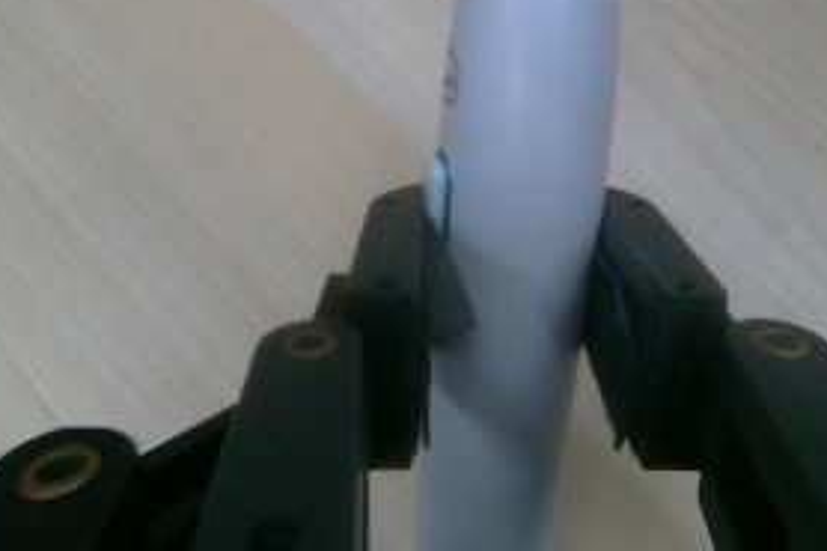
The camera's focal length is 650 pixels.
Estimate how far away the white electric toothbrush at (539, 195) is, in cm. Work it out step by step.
Physical size ≈ 2.3 cm
Edges: (426, 183), (601, 202)
Apparent size = √((601 - 426)² + (202 - 183)²) = 176 px
Depth = focal length × physical size / apparent size = 650 × 2.3 / 176 = 8.5 cm
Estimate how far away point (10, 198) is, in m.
0.180
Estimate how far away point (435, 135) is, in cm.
17.3
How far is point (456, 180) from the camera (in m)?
0.085
